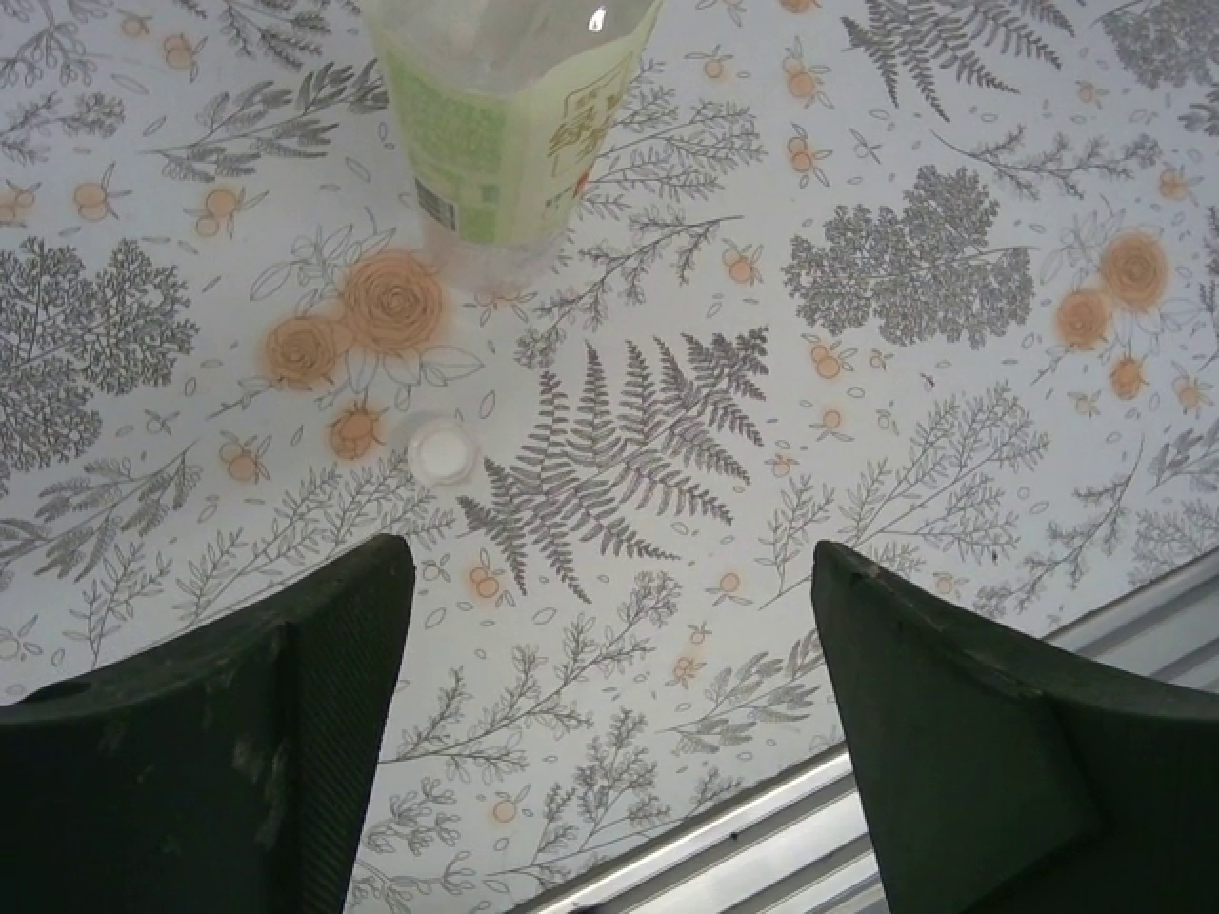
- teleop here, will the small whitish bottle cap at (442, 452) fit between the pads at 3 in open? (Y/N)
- Y
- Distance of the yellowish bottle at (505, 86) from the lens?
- roughly 15.1 cm
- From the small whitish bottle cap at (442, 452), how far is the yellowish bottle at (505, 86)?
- roughly 18.3 cm
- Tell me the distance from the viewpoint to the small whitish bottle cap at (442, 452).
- roughly 31.2 cm
